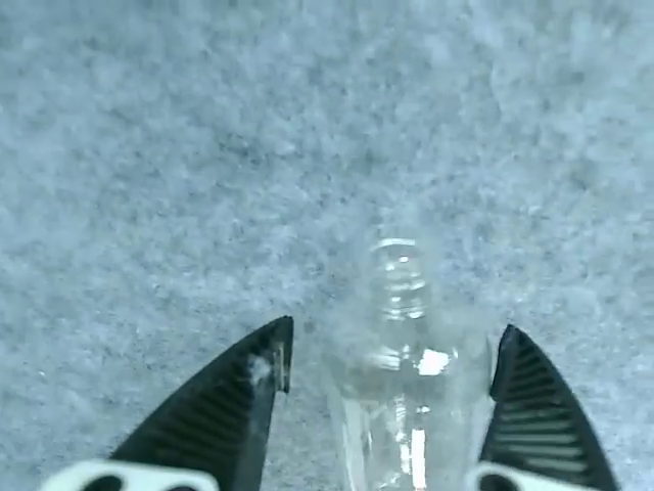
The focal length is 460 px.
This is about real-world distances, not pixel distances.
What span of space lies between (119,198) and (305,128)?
5.5 centimetres

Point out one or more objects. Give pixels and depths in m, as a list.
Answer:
- uncapped bottle (407, 377): 0.137 m

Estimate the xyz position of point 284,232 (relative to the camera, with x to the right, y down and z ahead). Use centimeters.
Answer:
(-1.5, -0.4, 12.5)

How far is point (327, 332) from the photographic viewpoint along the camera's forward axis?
0.137m

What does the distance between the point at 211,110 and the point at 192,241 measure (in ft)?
0.124

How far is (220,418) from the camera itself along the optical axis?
90 mm

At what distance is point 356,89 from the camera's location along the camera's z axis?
0.105 meters

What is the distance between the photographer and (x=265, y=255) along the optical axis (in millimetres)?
129

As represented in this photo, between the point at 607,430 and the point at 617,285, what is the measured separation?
0.188 ft

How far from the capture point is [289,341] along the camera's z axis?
0.116 m

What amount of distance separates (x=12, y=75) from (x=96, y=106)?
2.1cm

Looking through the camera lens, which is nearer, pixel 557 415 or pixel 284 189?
pixel 557 415

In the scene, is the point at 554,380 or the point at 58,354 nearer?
the point at 554,380

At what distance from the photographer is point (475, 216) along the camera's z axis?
0.118m

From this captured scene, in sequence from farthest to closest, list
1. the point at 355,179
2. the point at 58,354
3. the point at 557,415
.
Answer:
the point at 58,354 → the point at 355,179 → the point at 557,415

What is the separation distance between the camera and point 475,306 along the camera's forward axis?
131 millimetres

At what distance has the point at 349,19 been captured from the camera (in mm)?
99

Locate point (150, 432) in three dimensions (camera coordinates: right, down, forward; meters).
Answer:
(-0.034, 0.034, 0.083)
